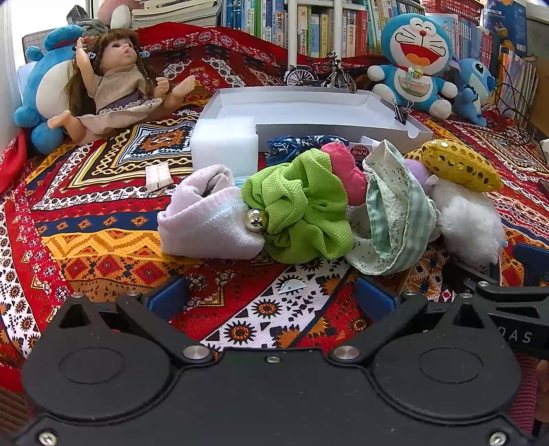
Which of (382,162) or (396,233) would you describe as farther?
(382,162)

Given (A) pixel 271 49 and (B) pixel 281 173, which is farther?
(A) pixel 271 49

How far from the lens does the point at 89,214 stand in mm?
202

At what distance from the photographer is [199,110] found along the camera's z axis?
0.428 m

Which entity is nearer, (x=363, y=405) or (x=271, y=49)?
(x=363, y=405)

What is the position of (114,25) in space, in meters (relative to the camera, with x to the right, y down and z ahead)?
(-0.334, -0.403, 0.346)

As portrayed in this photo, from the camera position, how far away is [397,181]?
13.9 cm

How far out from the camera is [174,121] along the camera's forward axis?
36.9 cm

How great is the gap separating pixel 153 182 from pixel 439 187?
9.92 inches

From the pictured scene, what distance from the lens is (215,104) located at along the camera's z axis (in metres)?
0.384

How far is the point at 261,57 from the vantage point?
1.644 ft

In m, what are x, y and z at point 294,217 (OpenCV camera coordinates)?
(0.012, 0.000, 0.147)

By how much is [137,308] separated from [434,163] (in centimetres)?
21.5

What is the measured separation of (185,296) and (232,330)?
0.110ft

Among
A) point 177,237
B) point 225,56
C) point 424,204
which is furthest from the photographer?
point 225,56

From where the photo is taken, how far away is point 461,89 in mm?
464

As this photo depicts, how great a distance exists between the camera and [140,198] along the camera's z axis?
221 mm

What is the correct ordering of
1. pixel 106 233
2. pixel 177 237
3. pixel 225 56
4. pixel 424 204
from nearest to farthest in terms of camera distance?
pixel 424 204, pixel 177 237, pixel 106 233, pixel 225 56

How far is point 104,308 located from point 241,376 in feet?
0.208

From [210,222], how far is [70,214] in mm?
181

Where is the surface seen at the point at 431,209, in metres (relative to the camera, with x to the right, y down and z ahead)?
(0.088, -0.004, 0.123)

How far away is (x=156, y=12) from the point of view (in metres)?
0.372

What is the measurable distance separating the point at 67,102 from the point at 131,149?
0.620 feet
